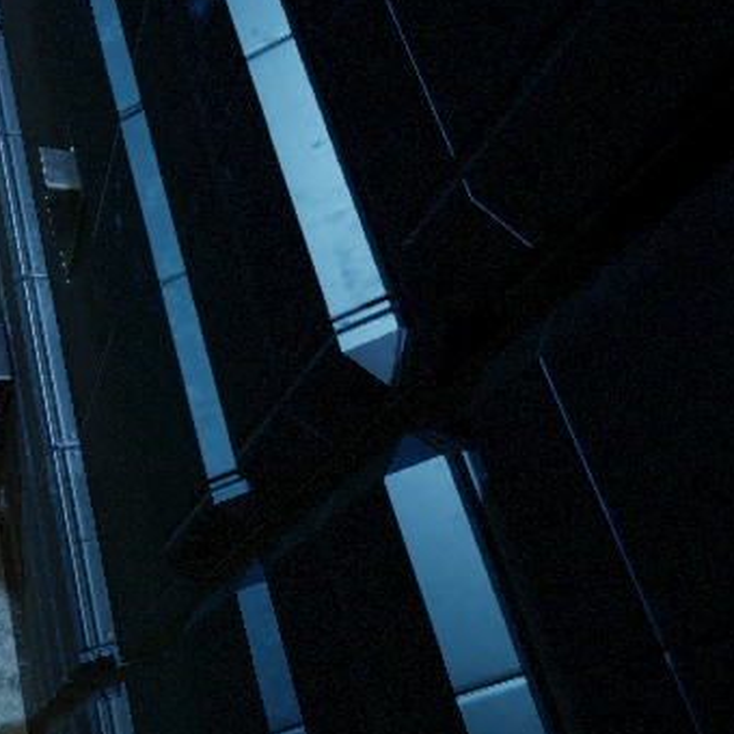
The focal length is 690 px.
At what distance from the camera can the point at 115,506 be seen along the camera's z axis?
4171mm

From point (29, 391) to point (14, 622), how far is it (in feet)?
18.6

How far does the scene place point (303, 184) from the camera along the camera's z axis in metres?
1.58

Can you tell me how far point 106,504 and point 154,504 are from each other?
194 cm

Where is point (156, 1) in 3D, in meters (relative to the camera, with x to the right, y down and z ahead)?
(-0.65, -1.12, 2.27)

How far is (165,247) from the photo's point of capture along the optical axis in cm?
246

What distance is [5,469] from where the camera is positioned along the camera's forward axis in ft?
25.2

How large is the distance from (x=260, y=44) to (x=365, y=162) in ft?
1.37

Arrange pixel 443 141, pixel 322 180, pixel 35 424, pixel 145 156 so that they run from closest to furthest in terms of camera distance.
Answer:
pixel 443 141, pixel 322 180, pixel 145 156, pixel 35 424

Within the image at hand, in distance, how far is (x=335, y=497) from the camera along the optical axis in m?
1.59

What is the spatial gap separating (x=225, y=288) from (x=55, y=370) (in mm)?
3980

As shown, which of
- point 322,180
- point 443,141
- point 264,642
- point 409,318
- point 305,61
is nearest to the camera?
point 443,141

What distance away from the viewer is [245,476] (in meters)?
1.91

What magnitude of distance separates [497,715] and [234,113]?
151 centimetres

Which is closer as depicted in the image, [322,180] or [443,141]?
[443,141]

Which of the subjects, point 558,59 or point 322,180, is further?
point 322,180

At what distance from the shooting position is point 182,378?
2283 millimetres

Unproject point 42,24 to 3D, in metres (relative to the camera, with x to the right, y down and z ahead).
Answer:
(-2.23, -2.30, 5.00)

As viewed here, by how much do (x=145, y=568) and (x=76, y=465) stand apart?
1705mm

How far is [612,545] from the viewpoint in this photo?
87 centimetres

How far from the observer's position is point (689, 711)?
0.78 meters

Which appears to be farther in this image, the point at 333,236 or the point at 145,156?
the point at 145,156

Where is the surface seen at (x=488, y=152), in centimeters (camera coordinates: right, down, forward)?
(18, -31, 105)
